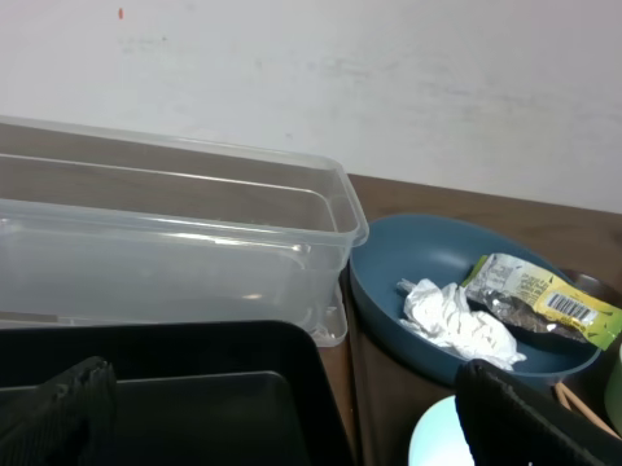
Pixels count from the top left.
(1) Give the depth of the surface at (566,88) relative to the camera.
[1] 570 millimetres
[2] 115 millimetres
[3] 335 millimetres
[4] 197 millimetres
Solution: 1
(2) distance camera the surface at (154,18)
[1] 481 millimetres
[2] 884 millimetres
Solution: 1
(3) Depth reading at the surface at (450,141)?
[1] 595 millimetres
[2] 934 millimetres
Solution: 1
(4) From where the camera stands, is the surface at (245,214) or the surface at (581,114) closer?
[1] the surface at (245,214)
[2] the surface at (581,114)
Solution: 1
